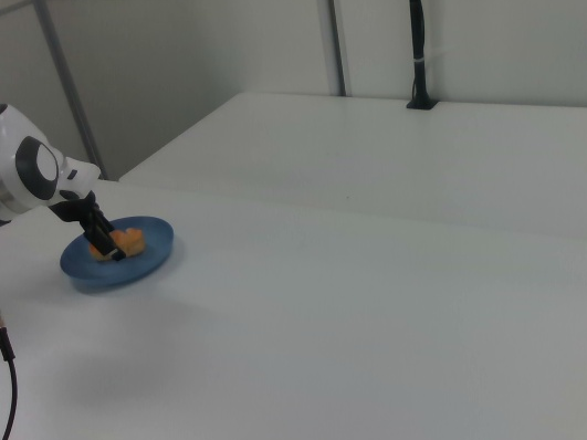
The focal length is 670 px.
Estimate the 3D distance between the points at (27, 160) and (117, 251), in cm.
28.3
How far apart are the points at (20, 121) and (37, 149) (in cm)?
6.5
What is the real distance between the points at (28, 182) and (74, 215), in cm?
18.4
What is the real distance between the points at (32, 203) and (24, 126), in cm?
13.3
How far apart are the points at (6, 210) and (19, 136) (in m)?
0.120
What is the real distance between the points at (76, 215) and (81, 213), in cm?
0.8
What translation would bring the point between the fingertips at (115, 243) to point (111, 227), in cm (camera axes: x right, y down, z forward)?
-1.8, -3.3, 2.4
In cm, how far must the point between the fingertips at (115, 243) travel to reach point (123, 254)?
5.0
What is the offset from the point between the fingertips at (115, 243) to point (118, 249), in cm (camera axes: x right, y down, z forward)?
2.3, 1.0, -4.8
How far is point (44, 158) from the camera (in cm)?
106.2
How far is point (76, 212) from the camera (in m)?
1.198
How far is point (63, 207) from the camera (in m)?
1.181
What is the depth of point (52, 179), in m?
1.060
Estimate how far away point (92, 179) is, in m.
1.149
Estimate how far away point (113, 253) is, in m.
1.263
